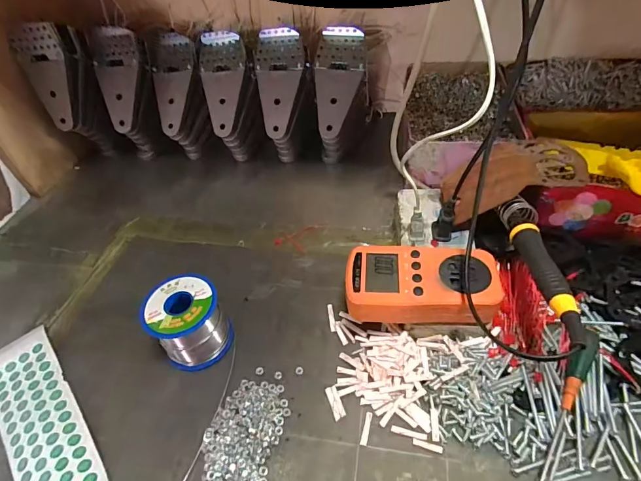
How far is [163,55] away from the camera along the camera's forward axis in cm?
59.8

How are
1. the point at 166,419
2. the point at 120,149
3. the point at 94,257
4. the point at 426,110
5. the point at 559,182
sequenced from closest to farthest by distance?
the point at 166,419 → the point at 559,182 → the point at 94,257 → the point at 426,110 → the point at 120,149

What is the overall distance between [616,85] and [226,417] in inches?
23.75

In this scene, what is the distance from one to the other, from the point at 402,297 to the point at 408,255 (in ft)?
0.149

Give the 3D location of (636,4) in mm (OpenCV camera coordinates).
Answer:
(402, -300, 492)

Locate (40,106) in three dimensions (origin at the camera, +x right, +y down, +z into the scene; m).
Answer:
(-0.399, -0.192, 0.551)

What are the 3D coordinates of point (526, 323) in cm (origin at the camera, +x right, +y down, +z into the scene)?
(18.6, 7.5, 34.8)

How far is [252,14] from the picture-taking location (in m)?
0.571

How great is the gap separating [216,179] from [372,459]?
432 millimetres

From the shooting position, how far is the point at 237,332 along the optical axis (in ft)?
1.263

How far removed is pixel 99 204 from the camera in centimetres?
56.0

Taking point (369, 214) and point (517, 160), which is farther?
point (369, 214)

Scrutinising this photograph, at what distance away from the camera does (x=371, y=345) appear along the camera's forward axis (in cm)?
35.3

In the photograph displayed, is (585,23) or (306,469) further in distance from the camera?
(585,23)

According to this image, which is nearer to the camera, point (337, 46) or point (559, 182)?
point (559, 182)

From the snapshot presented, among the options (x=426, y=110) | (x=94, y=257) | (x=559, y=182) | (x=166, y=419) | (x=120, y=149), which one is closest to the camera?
(x=166, y=419)

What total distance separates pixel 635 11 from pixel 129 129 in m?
0.708

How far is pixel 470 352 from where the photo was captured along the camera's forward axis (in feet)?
1.100

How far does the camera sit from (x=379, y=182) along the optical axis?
53.7 centimetres

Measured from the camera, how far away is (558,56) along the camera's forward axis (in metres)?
0.554

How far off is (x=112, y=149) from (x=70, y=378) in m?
0.405

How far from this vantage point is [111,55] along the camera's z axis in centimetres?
54.1

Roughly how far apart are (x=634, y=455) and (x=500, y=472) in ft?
0.323
